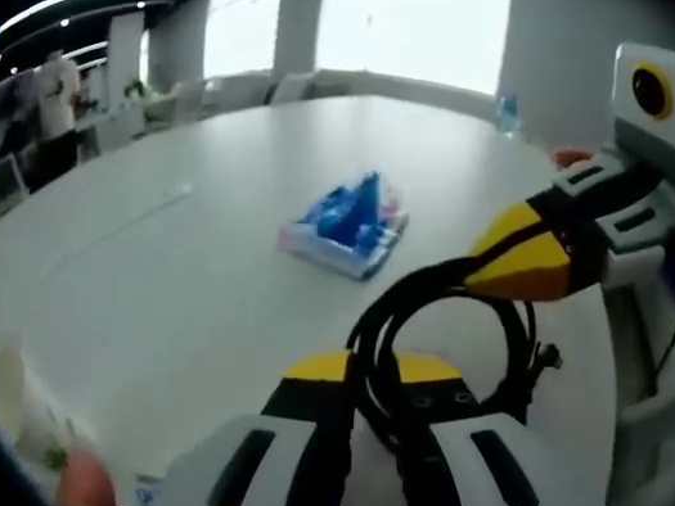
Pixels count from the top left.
Operator: Distance from camera to pixel x=140, y=158: does it exceed 20cm?
Robot: Yes
Operator: distance from camera to the white round table at x=166, y=270? (in cm) Use a full sentence.
Robot: From the lens, the white round table at x=166, y=270 is about 23.4cm away.
Operator: Compare the depth of the blue-and-white soft plastic packet at x=340, y=222 and pixel x=304, y=71; which is closer to the camera? Use a full sentence.
Robot: Comparing the blue-and-white soft plastic packet at x=340, y=222 with pixel x=304, y=71, the nearer to the camera is the blue-and-white soft plastic packet at x=340, y=222.
Operator: the camera and pixel x=556, y=202 less than 20cm apart?
Robot: Yes
